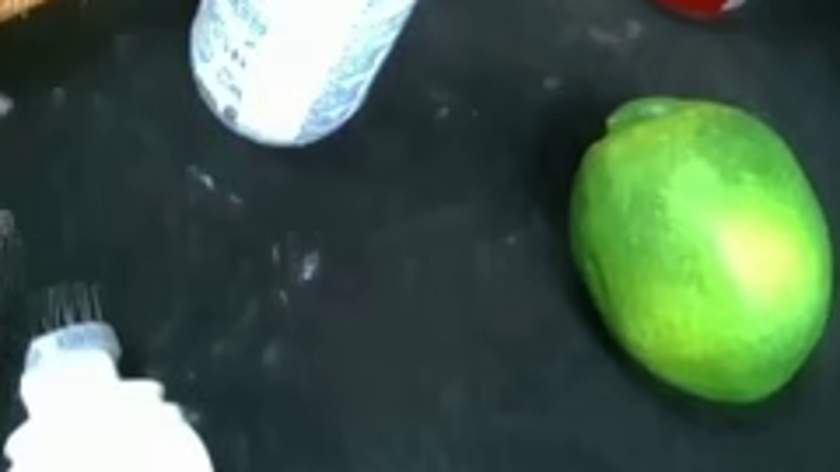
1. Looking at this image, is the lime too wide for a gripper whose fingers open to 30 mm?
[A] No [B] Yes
B
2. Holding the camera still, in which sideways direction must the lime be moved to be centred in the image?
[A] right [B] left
B
